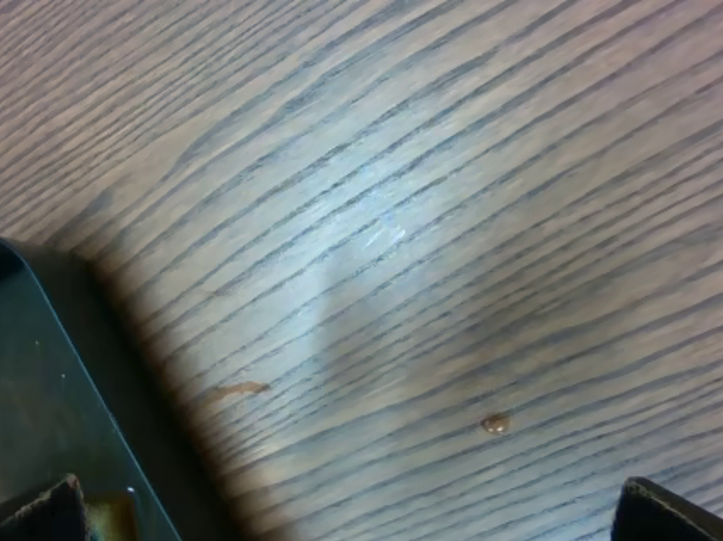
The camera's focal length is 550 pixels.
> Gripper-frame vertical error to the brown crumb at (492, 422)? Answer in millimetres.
down by 52
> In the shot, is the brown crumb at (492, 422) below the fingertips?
no
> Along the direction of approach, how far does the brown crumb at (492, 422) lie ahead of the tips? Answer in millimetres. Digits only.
93
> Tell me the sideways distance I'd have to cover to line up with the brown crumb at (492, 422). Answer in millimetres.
right by 52
